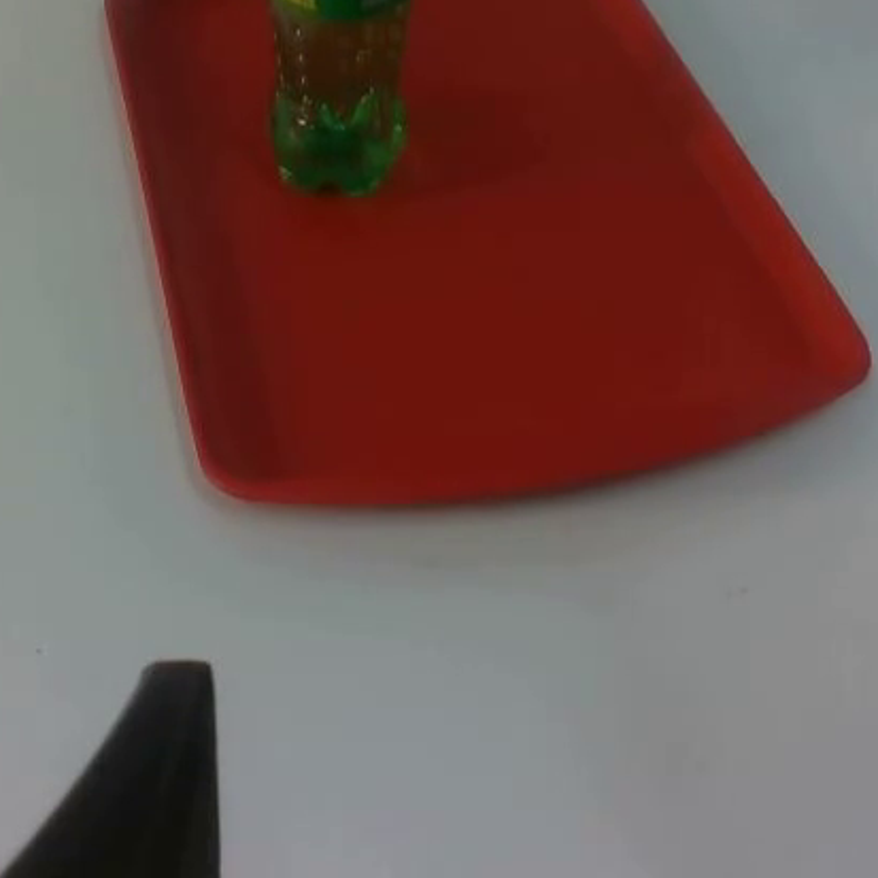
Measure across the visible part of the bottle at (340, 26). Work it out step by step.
Physical size ≈ 5.1 cm
Edges: (275, 26), (404, 26)
Apparent size = 404 - 275 = 129 px
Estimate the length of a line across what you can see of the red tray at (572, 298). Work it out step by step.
Physical size ≈ 25.6 cm
Edges: (157, 250), (728, 133)
Apparent size = sqrt((728 - 157)^2 + (250 - 133)^2) = 583 px
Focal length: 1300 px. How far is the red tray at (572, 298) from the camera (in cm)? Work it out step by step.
Depth = focal length * physical size / apparent size = 1300 * 25.6 / 583 = 57.1 cm
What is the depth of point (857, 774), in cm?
40.2
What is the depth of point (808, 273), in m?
0.523
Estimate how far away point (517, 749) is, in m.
0.412
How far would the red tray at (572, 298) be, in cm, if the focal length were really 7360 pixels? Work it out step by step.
Depth = focal length * physical size / apparent size = 7360 * 25.6 / 583 = 323.2 cm
